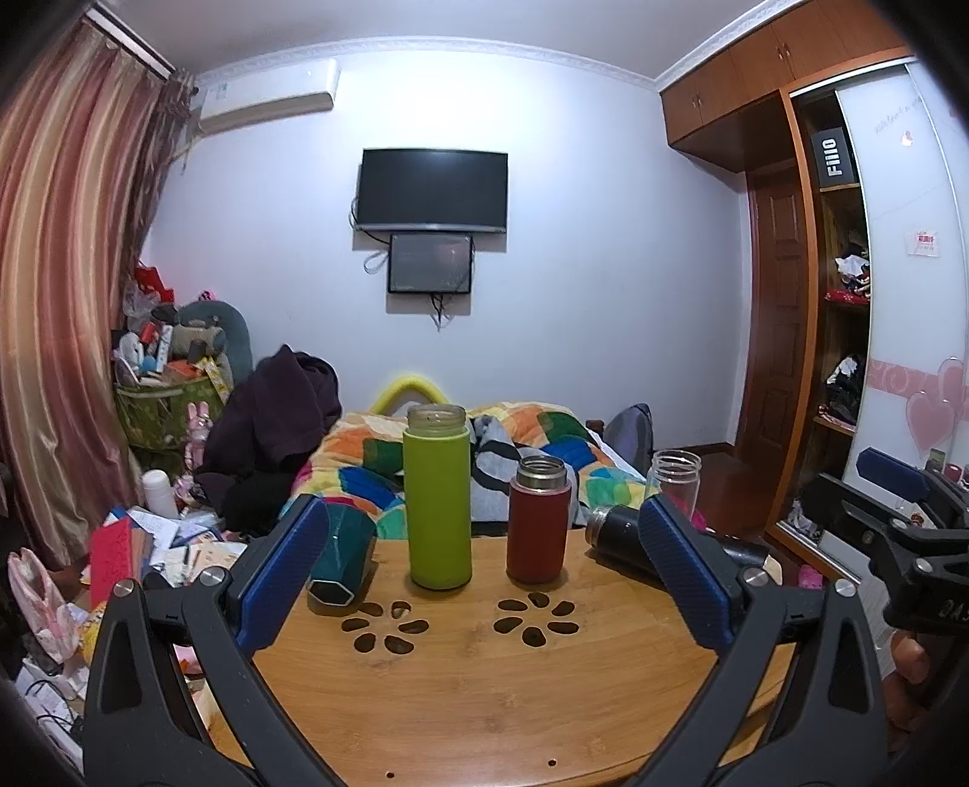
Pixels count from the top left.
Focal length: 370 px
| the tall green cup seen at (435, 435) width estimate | 6.0 centimetres |
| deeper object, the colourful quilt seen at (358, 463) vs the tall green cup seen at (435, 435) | The colourful quilt |
